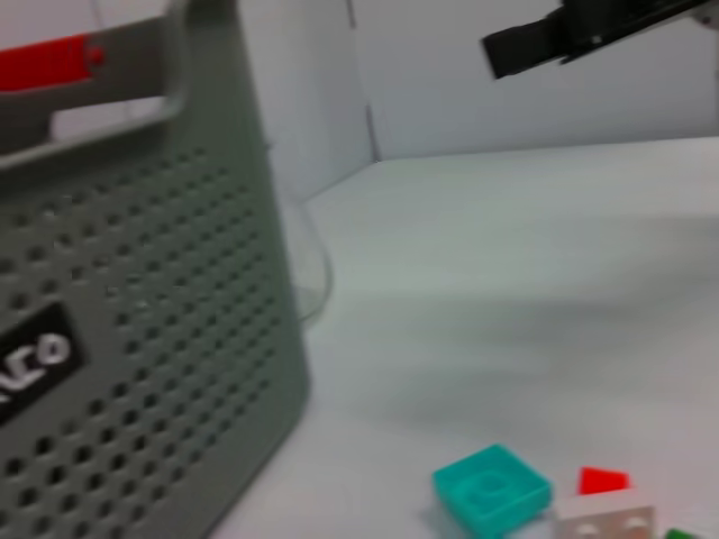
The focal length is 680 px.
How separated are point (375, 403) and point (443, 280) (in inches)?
6.12

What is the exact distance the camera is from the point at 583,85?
2.467ft

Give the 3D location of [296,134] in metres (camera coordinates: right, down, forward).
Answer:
(-0.061, -0.152, 0.742)

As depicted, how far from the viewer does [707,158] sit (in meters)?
0.63

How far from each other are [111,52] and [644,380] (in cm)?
31.0

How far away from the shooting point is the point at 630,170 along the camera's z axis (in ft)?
2.09

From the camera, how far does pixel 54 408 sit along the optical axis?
201mm

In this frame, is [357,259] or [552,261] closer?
[552,261]

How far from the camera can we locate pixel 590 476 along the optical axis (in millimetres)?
244

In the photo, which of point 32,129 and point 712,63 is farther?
point 712,63

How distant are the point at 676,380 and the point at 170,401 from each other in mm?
224

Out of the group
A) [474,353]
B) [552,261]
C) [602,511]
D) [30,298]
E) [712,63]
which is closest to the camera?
[30,298]

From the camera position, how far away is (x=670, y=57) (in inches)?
27.81

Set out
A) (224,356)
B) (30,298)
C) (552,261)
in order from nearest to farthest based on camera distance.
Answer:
(30,298) < (224,356) < (552,261)

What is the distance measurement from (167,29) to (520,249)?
12.94 inches

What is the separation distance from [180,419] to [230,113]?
120mm

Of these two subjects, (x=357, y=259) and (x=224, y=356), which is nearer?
(x=224, y=356)

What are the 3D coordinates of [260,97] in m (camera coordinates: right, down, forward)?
(-0.092, -0.178, 0.689)

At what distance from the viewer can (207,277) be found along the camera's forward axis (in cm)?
26.2

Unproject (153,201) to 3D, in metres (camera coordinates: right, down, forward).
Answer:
(-0.068, -0.025, 0.236)

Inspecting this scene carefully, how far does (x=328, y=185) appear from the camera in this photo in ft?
2.62

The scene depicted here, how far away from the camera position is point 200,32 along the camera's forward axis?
0.827 feet

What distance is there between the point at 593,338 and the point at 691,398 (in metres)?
0.07
